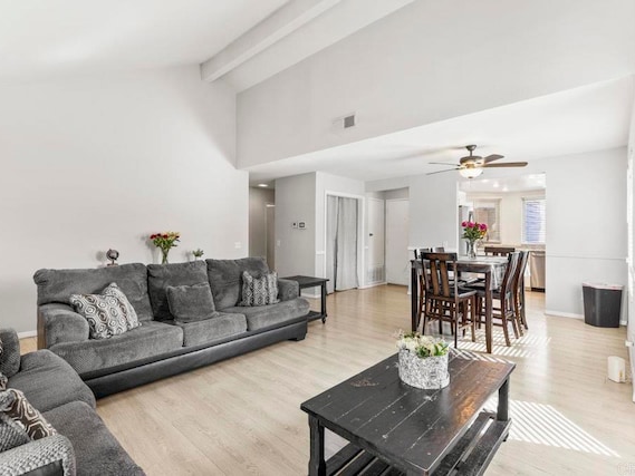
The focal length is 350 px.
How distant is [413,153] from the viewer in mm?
5098

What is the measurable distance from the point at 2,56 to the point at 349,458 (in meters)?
4.51

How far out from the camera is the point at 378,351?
12.0ft

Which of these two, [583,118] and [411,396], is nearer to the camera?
[411,396]

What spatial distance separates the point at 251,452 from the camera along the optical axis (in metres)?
1.99

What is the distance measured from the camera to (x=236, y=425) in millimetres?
2263

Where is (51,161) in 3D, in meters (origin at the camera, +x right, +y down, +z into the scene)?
(-3.32, -0.96, 4.29)

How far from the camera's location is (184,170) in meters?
5.51

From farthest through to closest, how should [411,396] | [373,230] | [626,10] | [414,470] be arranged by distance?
[373,230]
[626,10]
[411,396]
[414,470]

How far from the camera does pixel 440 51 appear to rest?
3.65 metres

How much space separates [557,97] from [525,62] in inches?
16.5

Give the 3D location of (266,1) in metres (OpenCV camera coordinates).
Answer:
(-0.56, -2.56, 3.74)

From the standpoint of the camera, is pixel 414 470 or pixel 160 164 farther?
pixel 160 164

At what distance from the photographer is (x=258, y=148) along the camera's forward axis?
5820mm

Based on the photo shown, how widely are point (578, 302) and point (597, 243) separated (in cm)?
89

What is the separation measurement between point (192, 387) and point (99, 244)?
2.91 m

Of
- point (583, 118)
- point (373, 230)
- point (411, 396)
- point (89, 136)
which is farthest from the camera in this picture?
point (373, 230)

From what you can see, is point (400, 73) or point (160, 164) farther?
point (160, 164)

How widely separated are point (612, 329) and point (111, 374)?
567cm

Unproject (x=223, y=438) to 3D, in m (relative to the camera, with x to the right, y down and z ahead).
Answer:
(-0.58, 1.23, 2.12)

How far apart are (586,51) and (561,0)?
0.53 metres

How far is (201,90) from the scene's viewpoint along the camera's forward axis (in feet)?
18.8

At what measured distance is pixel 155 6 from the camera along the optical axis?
323cm
